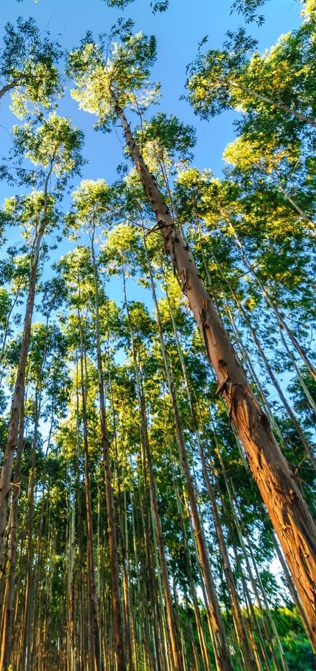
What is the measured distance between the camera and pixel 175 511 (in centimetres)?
952

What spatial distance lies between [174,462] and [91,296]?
220 inches

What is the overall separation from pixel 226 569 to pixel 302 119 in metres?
9.15

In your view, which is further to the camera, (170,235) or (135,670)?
(135,670)

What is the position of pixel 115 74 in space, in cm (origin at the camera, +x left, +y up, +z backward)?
(85, 520, -642)

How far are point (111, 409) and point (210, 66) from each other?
9.59m

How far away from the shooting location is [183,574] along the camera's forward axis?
369 inches

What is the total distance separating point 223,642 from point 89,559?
254cm

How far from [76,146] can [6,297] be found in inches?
189

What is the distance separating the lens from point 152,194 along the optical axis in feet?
9.75

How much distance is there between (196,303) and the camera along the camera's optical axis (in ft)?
6.97

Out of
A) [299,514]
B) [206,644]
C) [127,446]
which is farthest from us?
[127,446]

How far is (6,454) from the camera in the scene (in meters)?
3.59

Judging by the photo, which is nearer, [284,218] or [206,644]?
[206,644]

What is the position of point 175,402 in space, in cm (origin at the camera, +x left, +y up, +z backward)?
(-28, -111, -534)

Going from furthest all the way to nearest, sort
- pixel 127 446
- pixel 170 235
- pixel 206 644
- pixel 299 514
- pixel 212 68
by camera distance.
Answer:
pixel 127 446 > pixel 212 68 > pixel 206 644 > pixel 170 235 > pixel 299 514

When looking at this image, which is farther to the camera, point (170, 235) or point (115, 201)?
point (115, 201)

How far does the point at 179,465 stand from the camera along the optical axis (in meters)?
9.69

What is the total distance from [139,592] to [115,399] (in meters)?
5.12

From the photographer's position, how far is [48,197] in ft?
26.0

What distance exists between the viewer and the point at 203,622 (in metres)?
12.8

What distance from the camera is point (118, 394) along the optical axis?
32.0ft

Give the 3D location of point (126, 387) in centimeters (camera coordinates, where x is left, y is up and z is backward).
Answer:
(94, -157, -965)
